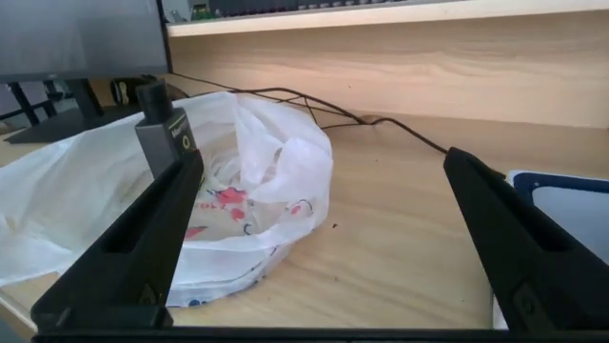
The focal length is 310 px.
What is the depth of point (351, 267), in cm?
26.8
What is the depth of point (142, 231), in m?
0.085
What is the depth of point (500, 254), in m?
0.084
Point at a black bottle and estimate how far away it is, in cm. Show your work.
Pixel: (164, 131)
Endpoints: (138, 135), (187, 116)
Size in pixels = √((187 - 138)² + (135 - 116)²) = 53 px
Real size ≈ 6.2 cm
Depth = focal length · real size / size in pixels = 310 · 6.2 / 53 = 36.3 cm
